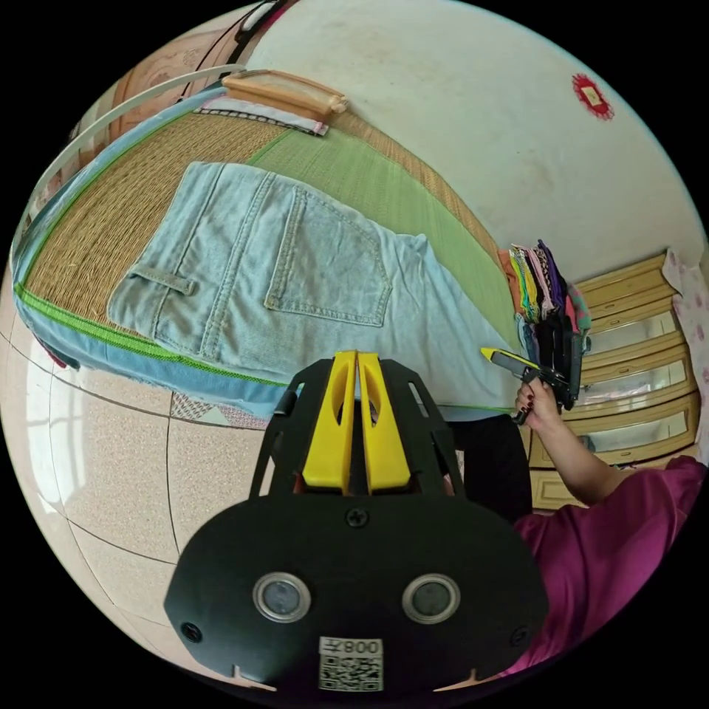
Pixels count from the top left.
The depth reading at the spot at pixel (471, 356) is 67 cm.
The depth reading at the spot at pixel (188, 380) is 30 cm.
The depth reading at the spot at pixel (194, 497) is 83 cm.
